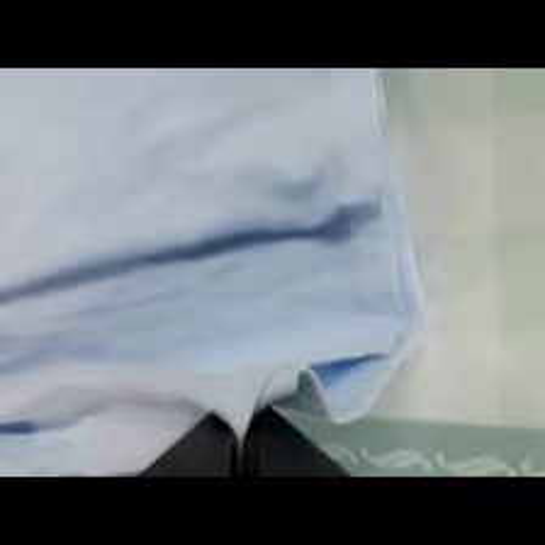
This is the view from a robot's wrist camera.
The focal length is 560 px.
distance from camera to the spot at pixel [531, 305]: 230 mm
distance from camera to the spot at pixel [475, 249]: 235 mm
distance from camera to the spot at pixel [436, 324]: 248 mm
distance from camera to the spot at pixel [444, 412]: 254 mm
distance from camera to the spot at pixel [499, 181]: 228 mm
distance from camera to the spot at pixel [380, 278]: 257 mm
